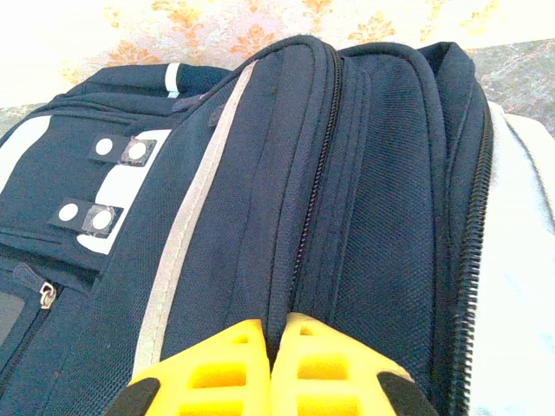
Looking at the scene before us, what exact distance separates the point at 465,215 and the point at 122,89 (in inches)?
13.19

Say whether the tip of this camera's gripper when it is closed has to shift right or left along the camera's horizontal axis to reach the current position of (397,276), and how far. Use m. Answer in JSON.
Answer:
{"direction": "right", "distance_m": 0.036}

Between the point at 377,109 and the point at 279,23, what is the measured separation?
11.82 inches

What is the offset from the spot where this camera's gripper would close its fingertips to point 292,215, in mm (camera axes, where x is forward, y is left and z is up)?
(5, -4, 33)

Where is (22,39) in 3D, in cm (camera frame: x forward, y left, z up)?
(34.3, 25.5, 17.2)

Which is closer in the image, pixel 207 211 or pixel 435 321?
pixel 435 321

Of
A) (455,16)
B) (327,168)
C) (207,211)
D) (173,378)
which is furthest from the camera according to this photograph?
(455,16)

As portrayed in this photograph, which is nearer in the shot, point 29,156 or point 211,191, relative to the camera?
point 211,191

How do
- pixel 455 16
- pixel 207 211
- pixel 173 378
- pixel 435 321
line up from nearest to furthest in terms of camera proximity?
pixel 173 378 → pixel 435 321 → pixel 207 211 → pixel 455 16

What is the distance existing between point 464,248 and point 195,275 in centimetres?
9.2

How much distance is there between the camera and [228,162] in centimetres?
14.6

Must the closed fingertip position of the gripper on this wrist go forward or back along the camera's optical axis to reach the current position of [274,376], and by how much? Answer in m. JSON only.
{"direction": "back", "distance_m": 0.030}

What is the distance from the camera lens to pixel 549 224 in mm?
103

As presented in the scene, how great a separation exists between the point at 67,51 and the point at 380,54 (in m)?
0.359

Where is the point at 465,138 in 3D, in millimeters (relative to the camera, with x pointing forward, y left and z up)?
(116, -66, 24)

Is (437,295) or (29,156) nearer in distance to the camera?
(437,295)

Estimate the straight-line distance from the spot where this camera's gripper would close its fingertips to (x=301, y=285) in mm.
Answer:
15

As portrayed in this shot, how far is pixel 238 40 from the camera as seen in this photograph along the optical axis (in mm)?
388

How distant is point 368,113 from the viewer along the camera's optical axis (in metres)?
0.127

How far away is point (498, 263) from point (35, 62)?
45.6 cm

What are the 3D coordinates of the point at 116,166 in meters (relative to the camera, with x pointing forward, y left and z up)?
(0.272, 0.125, 0.034)

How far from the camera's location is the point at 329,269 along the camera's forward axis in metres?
0.103

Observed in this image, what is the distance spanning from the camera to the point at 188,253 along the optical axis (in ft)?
0.445

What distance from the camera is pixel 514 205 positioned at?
0.108m

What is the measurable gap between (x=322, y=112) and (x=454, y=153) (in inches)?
1.84

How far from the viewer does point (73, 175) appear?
276 mm

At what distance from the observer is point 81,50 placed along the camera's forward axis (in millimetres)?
365
